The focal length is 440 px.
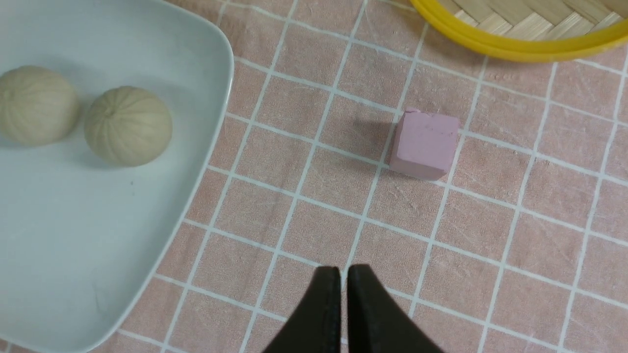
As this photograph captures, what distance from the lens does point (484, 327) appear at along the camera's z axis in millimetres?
291

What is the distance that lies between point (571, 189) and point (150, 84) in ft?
0.98

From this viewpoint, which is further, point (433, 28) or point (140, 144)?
point (433, 28)

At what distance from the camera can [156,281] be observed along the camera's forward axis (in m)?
0.30

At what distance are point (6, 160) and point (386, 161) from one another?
0.858 ft

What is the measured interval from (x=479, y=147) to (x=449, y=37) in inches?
3.25

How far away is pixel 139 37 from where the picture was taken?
12.50 inches

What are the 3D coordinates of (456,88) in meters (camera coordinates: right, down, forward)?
(0.095, -0.069, 0.320)

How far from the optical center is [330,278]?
0.344 ft

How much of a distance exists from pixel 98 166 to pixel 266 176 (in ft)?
0.37

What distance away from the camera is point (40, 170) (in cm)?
30.3

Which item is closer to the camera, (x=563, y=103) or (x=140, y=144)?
(x=140, y=144)

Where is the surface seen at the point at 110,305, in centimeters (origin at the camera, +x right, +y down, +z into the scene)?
(-13.4, 7.6, 28.2)

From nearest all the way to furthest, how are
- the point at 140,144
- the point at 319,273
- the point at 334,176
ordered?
the point at 319,273 < the point at 140,144 < the point at 334,176

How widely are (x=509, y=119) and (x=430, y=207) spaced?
0.09 meters

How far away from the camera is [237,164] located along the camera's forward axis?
1.026 ft

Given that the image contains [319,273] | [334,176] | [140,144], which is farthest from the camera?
[334,176]

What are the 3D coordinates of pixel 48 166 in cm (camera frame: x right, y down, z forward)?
(-18.6, -1.3, 30.3)

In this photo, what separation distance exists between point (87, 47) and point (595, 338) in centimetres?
39.7

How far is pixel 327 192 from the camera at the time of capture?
0.31 metres

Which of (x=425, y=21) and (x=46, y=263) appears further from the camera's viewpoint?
(x=425, y=21)

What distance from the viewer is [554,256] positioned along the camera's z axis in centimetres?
29.8

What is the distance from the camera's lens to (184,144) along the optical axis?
30.7cm
